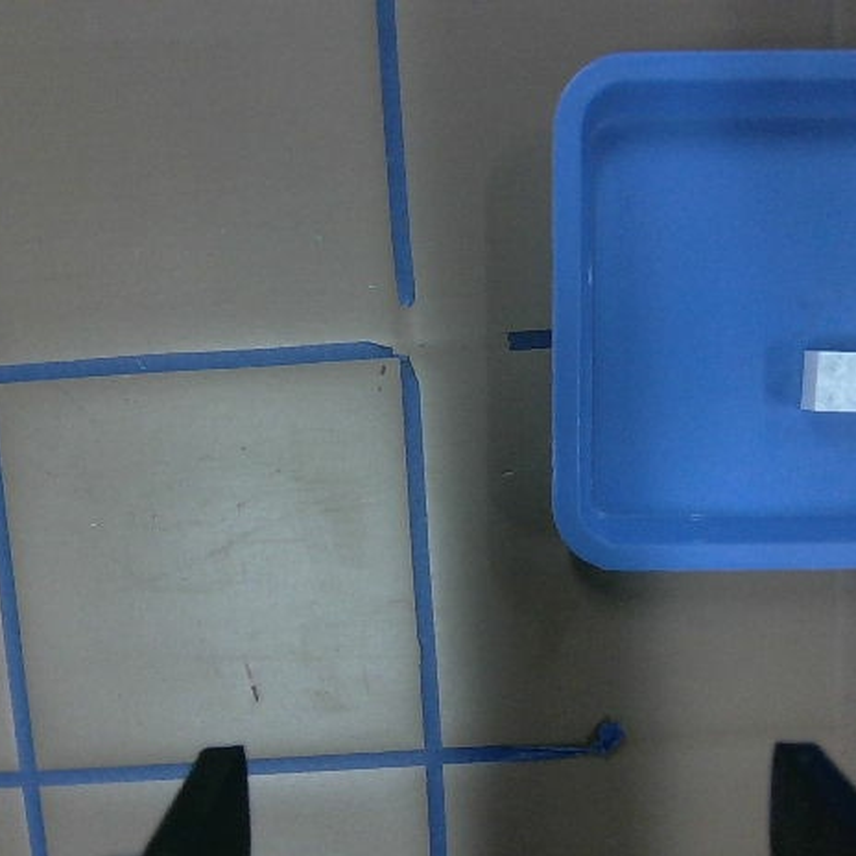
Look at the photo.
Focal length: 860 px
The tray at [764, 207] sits 39 centimetres from the gripper's fingertips.
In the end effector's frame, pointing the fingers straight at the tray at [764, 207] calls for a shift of 16 centimetres to the right and 15 centimetres up.
